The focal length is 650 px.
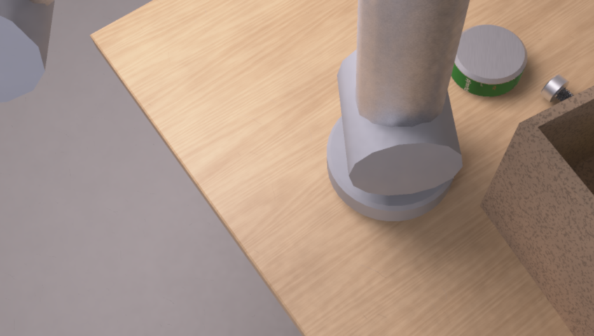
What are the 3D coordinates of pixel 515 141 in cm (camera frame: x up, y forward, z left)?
(2.3, 56.2, -19.0)

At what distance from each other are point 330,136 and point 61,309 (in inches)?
42.72

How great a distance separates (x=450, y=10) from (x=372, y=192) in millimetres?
244

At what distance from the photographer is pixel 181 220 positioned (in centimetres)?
162.3

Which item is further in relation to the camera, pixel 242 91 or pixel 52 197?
pixel 52 197

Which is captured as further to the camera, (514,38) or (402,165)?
(514,38)

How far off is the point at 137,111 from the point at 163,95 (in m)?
1.038

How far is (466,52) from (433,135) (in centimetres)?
21.5

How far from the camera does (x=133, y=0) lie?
1.968 m

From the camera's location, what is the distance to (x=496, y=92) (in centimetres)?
74.3

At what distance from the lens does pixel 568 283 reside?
58.9cm

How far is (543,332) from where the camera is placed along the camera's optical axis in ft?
2.066

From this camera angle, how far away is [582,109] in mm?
559

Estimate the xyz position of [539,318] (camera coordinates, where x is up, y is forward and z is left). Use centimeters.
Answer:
(-14.7, 63.6, -23.8)

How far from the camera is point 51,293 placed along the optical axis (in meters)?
1.554

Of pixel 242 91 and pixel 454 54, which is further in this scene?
pixel 242 91

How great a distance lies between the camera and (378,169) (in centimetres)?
60.3
